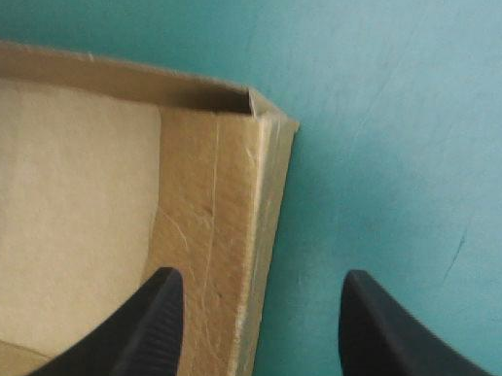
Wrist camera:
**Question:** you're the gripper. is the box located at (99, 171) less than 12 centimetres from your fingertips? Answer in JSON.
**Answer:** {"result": false}

